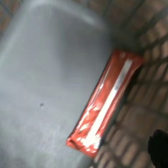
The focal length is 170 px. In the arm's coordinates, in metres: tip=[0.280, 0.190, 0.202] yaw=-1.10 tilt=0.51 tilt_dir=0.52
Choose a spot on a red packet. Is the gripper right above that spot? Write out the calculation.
Red packet: at (109, 103)
Spot straight below the gripper: (70, 105)
Gap right in the image ≈ 0.061 m
Gap up in the image ≈ 0.006 m
Image right, in the arm's axes = (cos(yaw), sin(yaw)) = (cos(-1.10), sin(-1.10)) = (0.454, -0.891)
Image up, in the arm's axes = (-sin(yaw), cos(yaw)) = (0.891, 0.454)
Move = gap right × image right + gap up × image up = 0.061 × (0.454, -0.891) + 0.006 × (0.891, 0.454) = (0.033, -0.052) m
Goal = tip + move = (0.280, 0.190) + (0.033, -0.052) = (0.313, 0.138) m
Length of the move = √(0.033² + (-0.052)²) = 0.062 m
Lined up (within 0.02 m)? 0.062 ≥ 0.02, so no
